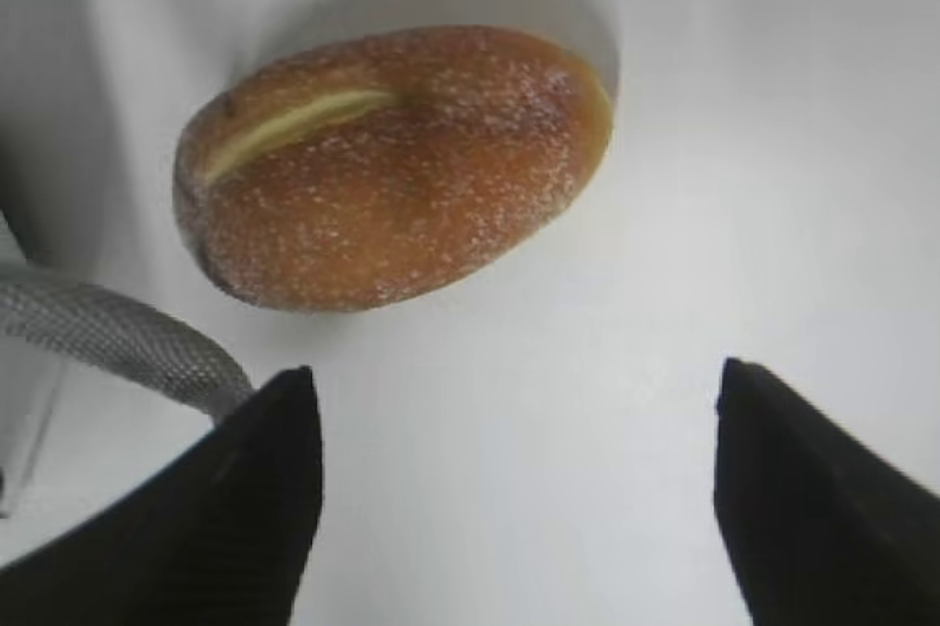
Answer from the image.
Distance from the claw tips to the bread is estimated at 3 inches.
